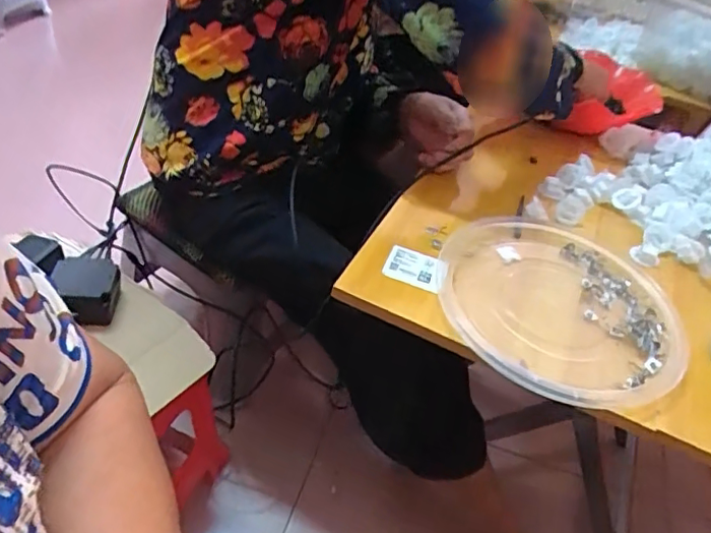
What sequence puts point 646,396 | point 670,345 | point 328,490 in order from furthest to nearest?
1. point 328,490
2. point 670,345
3. point 646,396

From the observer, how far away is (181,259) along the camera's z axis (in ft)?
2.772

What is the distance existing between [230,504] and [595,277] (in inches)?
24.86

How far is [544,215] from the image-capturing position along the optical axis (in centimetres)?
66.6

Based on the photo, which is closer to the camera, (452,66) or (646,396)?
(646,396)

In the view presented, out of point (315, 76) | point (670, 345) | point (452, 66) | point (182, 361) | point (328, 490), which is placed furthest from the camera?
point (328, 490)

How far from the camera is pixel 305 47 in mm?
661

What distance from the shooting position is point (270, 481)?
926 mm

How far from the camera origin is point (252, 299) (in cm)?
87.3

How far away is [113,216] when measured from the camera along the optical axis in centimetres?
85.1

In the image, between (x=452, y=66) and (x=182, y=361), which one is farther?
(x=182, y=361)

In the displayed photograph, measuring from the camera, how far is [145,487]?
0.311 meters

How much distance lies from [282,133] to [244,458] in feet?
1.805

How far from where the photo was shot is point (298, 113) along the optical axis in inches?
27.82

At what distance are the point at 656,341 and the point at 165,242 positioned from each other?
24.99 inches

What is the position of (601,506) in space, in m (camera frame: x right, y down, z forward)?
(0.341, 0.331, 0.803)

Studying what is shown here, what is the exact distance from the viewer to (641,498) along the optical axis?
0.971 meters

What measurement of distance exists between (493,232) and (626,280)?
14.4cm

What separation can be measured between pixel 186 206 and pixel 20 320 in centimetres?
49.9

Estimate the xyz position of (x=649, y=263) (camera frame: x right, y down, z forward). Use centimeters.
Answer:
(33.3, -0.3, 65.6)

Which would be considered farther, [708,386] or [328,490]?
[328,490]

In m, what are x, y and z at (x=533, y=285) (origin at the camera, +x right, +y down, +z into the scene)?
(0.181, 0.019, 0.589)

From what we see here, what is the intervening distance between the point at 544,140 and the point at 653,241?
22.5 centimetres
